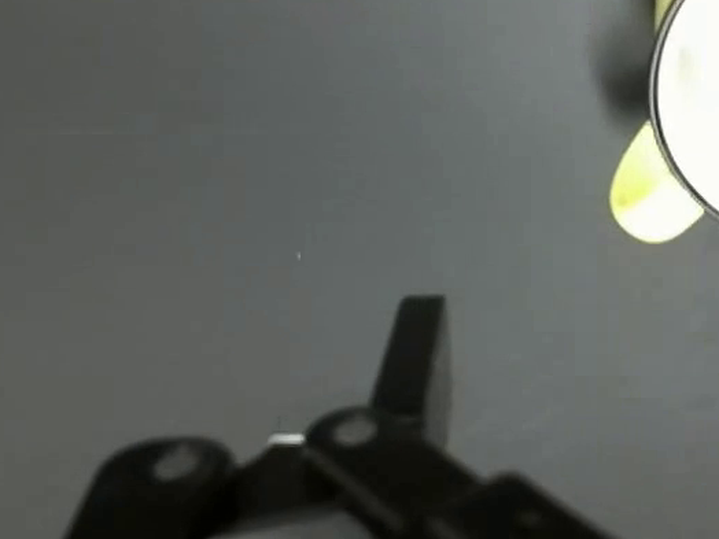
please estimate depth for the surface at x=62, y=258
(A) 43.8 cm
(B) 24.5 cm
(C) 78.4 cm
A
please estimate depth for the surface at x=585, y=535
(A) 8.9 cm
(B) 6.0 cm
A
please estimate depth for the surface at x=704, y=261
(A) 37.5 cm
(B) 22.6 cm
A
